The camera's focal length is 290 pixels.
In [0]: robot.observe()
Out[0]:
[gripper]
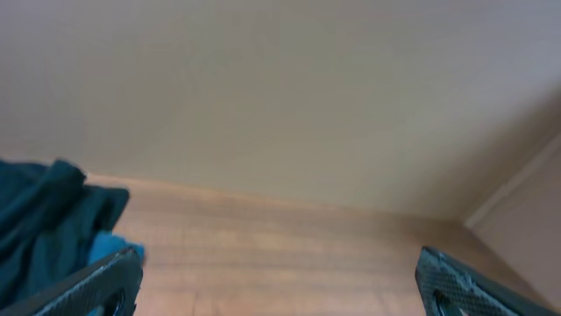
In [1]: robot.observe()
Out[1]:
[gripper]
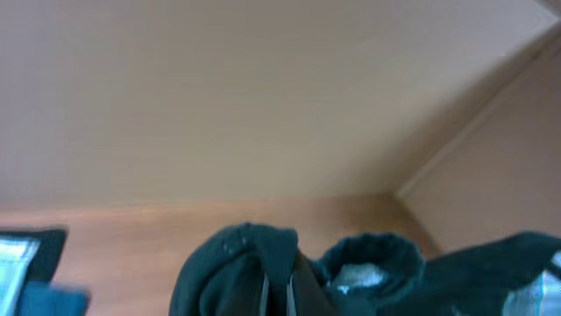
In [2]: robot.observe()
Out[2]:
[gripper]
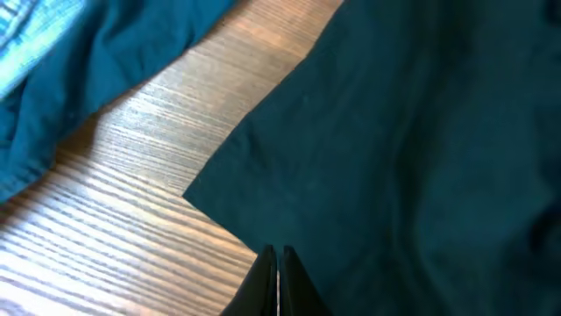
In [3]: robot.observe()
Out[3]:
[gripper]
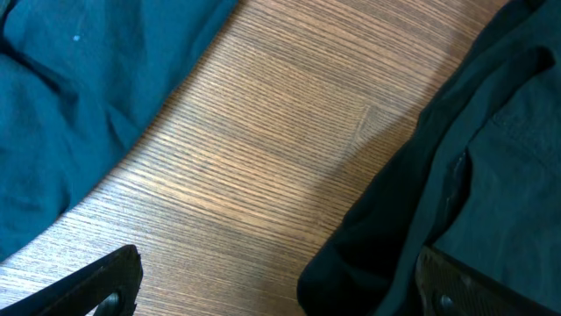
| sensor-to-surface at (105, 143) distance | 13.8cm |
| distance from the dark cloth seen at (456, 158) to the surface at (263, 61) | 13.1cm |
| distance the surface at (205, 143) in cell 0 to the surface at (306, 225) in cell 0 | 31.2cm |
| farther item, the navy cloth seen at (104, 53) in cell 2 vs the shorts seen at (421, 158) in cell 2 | the shorts |
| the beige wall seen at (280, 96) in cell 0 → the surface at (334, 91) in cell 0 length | 11.8cm |
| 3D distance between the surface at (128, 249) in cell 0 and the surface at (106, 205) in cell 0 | 51.8cm |
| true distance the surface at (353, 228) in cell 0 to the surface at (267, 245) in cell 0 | 27.5cm |
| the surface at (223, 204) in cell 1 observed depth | 82.0cm |
